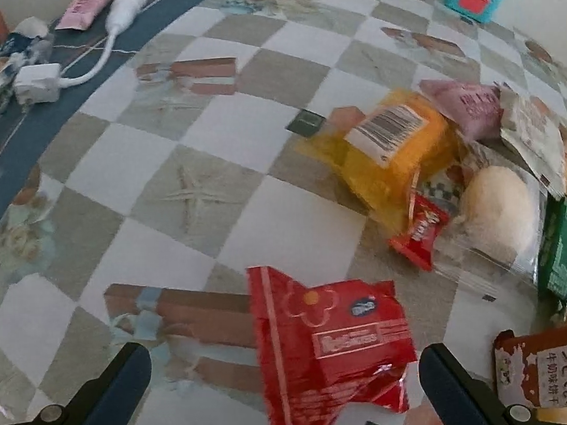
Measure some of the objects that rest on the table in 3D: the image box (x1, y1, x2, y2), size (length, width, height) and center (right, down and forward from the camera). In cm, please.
clear plastic wrapper: [435, 141, 546, 284]; [7.1, 6.5, 4.0]; [12.7, -0.2, 16.3] cm
yellow snack packet: [300, 89, 457, 232]; [8.6, 6.3, 4.6]; [6.1, -3.5, 17.6] cm

